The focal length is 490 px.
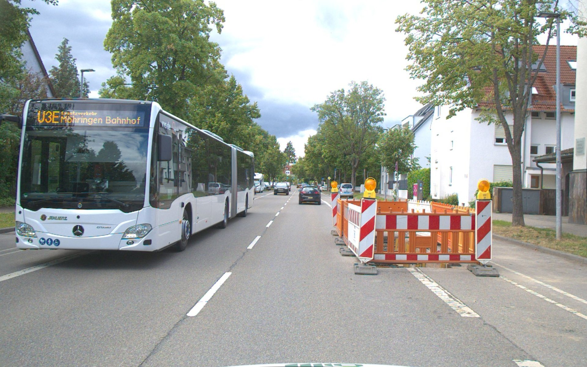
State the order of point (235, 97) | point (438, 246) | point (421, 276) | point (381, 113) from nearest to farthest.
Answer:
point (421, 276) → point (438, 246) → point (235, 97) → point (381, 113)

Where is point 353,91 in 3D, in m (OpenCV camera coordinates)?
(7.82, -11.95, 69.33)

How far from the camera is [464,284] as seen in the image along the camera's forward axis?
313 inches

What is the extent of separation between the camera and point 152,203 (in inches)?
368

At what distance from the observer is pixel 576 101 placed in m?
19.3

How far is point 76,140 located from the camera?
31.4 feet

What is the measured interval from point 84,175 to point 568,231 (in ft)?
46.2

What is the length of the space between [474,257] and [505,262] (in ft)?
5.16

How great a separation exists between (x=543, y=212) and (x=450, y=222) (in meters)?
21.1

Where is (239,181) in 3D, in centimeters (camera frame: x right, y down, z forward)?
(-241, 2, 2017)

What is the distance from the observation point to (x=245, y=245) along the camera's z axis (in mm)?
12713

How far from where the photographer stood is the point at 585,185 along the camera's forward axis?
18.4 metres

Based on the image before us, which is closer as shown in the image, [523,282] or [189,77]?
[523,282]

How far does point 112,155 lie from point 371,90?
6339 cm

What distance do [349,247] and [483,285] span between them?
12.9 feet

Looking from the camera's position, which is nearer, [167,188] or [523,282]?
[523,282]

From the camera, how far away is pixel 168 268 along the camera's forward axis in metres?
9.09

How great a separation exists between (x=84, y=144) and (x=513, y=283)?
26.6 feet

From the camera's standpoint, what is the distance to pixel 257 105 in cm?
5101

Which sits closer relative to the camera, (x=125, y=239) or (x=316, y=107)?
(x=125, y=239)

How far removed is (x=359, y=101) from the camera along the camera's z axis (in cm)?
6706

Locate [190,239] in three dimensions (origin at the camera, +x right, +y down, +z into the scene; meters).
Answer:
(-2.57, 1.34, 11.80)

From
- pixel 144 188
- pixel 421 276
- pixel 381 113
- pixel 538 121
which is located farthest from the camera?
pixel 381 113
